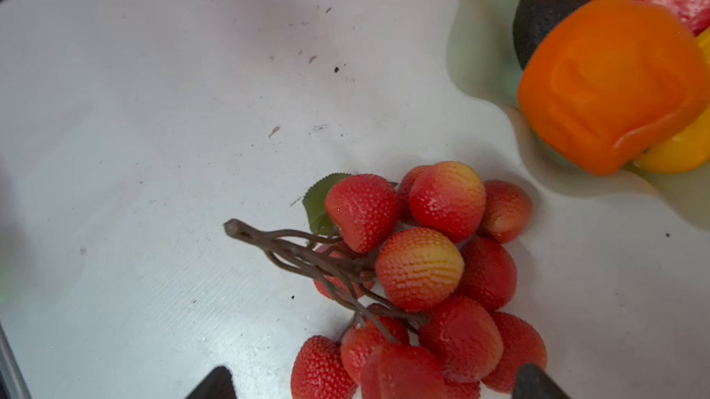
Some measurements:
Q1. Does the dark avocado sit right of your fingertips?
A1. Yes

Q2. Would the gripper fingertips overshoot the dark avocado given a forward move of 10 in?
A2. Yes

